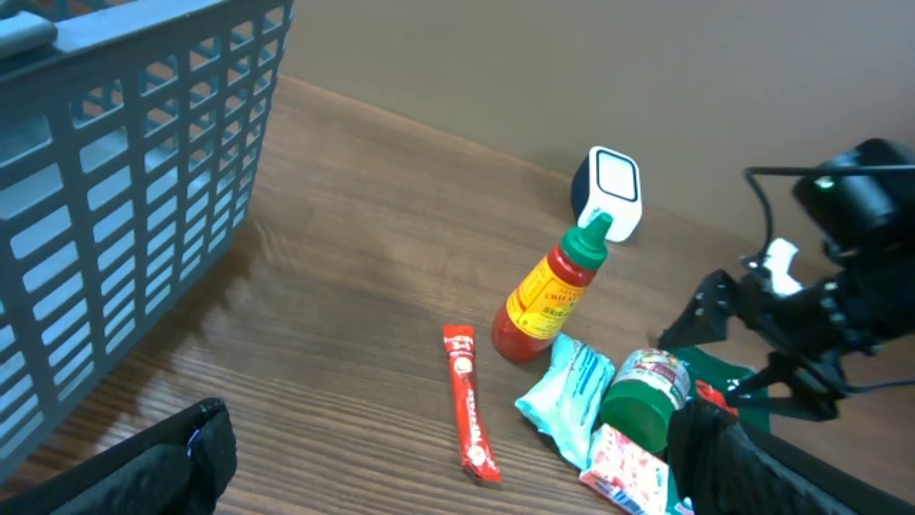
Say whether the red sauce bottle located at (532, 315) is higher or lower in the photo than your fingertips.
higher
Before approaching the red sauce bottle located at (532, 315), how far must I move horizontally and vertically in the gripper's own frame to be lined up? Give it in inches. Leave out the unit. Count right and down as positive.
[2.7, 6.7]
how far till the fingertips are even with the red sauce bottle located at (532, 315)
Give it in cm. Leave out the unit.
30.3
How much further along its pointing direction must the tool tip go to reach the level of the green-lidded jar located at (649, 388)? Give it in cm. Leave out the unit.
27.1
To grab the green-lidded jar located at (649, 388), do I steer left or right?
right
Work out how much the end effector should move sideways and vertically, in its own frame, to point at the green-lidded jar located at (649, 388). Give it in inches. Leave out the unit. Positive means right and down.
[7.1, 9.1]
